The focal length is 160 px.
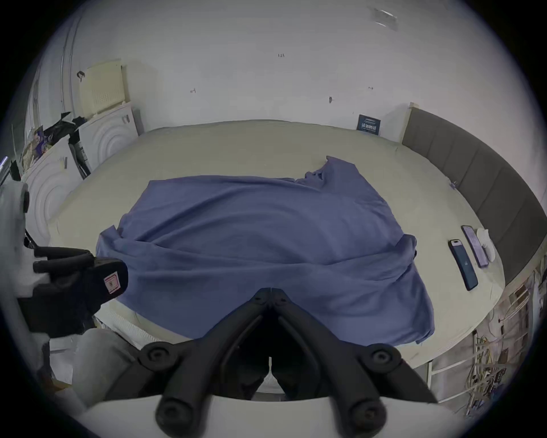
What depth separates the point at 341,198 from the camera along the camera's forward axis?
33.5cm

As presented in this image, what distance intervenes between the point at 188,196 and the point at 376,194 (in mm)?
452

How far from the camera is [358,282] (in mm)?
196

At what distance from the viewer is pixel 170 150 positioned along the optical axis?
58.0 cm

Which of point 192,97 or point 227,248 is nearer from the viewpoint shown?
point 227,248

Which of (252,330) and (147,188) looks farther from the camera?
(147,188)

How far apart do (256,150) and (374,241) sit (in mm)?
461

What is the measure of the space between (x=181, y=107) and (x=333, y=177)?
1273 mm

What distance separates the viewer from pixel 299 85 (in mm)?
799

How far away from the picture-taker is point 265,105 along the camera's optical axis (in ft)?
2.993

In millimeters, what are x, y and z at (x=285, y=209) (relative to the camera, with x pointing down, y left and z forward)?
(-19, -22, 307)

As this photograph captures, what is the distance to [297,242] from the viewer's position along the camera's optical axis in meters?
0.259

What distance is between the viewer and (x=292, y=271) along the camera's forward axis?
21.2cm

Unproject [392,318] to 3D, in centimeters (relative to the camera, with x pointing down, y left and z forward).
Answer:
(13.8, -16.6, 15.8)

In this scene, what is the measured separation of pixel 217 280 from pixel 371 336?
8.67 inches

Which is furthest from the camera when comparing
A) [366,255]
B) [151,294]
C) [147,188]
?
[147,188]

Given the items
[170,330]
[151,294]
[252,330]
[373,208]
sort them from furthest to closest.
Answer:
[373,208] > [151,294] > [170,330] > [252,330]

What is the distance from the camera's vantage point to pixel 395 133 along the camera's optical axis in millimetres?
876

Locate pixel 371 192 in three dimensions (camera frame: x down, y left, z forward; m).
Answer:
(-0.066, -0.246, 0.357)

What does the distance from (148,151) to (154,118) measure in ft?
2.559

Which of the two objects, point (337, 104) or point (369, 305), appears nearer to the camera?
point (369, 305)

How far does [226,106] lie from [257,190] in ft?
3.204

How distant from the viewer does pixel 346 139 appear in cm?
70.8
